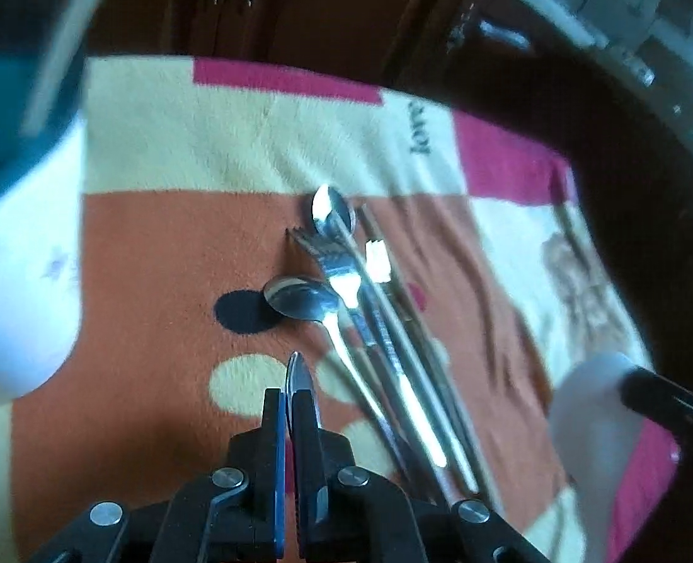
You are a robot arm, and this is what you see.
The point at (523,115) has a depth from the camera of 85 cm.
From the viewpoint of this photo, the point at (25,83) is 9 cm away.
The point at (528,515) sits 19 cm from the camera.
The estimated depth of the point at (535,27) from the camera is 64 cm.
Seen from the camera, the point at (91,440) lies at a depth of 13 cm.
Between the point at (472,192) and the point at (551,351), the more distant from the lens is the point at (472,192).
The segment joining the point at (91,440) and the point at (472,192) has a length of 35 cm.
